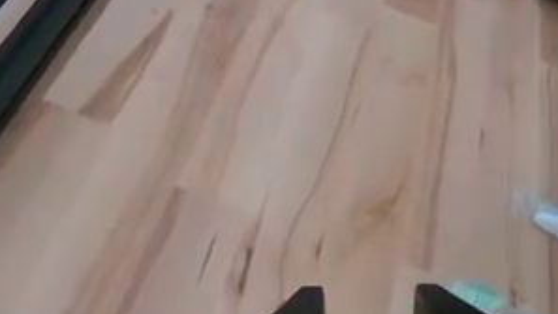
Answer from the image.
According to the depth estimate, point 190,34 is 0.409 m from the camera.
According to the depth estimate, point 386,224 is 0.353 m from the camera.
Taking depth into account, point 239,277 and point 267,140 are 0.093 m apart.
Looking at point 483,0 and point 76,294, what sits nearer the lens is point 76,294.
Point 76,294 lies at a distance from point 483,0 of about 0.390 m.
